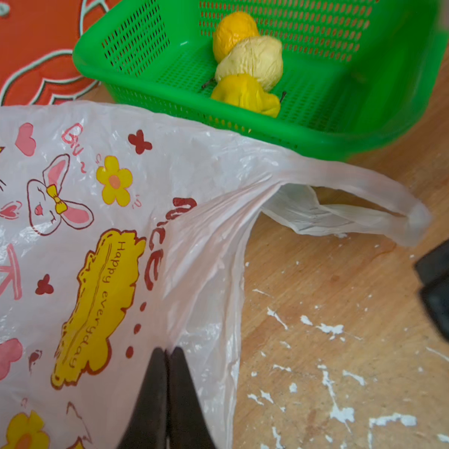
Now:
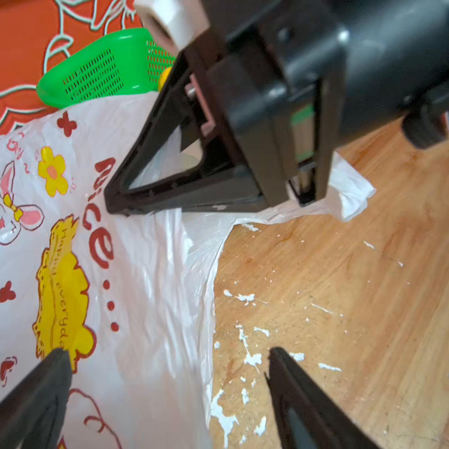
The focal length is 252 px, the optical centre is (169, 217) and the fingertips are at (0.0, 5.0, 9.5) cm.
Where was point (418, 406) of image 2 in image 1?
out of view
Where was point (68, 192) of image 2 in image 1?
[129, 206]
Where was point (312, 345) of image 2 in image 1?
[429, 407]
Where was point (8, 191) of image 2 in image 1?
[56, 183]
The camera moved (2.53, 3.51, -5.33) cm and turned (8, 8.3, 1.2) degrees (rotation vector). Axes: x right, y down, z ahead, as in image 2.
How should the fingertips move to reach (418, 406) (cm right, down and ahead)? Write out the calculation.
In image 1: out of view, so can't triangulate
Depth ≈ 20.5 cm
Right of the camera ≈ 20.3 cm
Down from the camera ≈ 14.5 cm
From the fingertips = (right, down, depth) - fingertips = (20.3, 14.5, 20.5) - (0.0, 5.0, 9.5) = (20.3, 9.5, 11.0) cm
If I closed now, would that point be between the fingertips? no
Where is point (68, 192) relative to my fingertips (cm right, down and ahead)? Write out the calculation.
In image 1: (129, 206)
Lens distortion: small
Without the rotation = (129, 206) rotated by (-8, -8.3, -1.2) degrees = (90, 243)
Disparity in y = 243 - 192 = 51 px
Pixels from centre = 243 - 217 = 26 px
Depth = (focal length × move down - pixels from centre × move ahead) / disparity = (252 × 3.51 - 26 × (-5.33)) / 51 = (884.52 - (-138.58)) / 51 = 1023.1 / 51 = 20.1 cm
Right of the camera = (x - centre x) × depth / focal length = (68 - 169) × 20.1 / 252 = -8.1 cm
Down from the camera = (y - centre y) × depth / focal length = (192 - 217) × 20.1 / 252 = -2.0 cm
From the fingertips = (right, down, depth) - fingertips = (-8.1, -2.0, 20.1) - (0.0, 5.0, 9.5) = (-8.1, -7.0, 10.6) cm
If I closed now, would that point be between the fingertips? no
